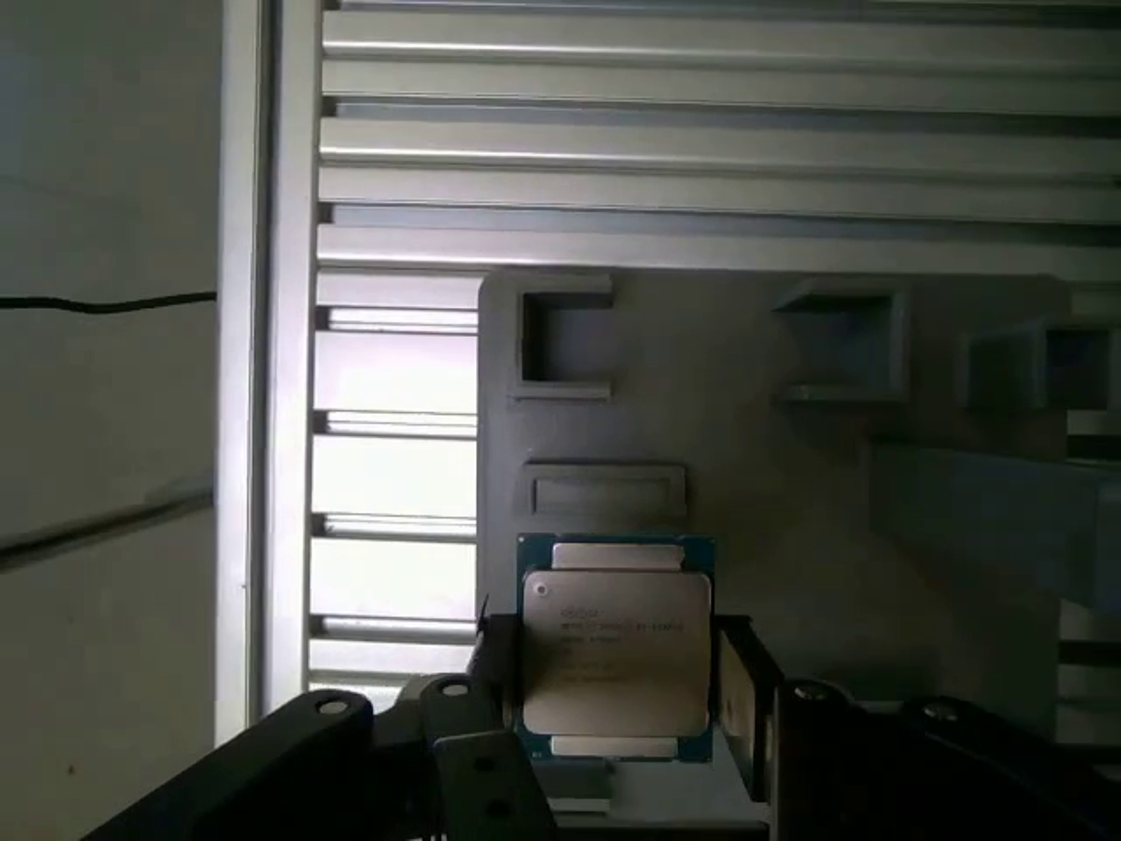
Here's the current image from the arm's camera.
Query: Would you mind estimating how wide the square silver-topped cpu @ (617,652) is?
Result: Just about 4.2 centimetres.
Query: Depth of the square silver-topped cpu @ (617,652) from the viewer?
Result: I'd estimate 15.5 centimetres.
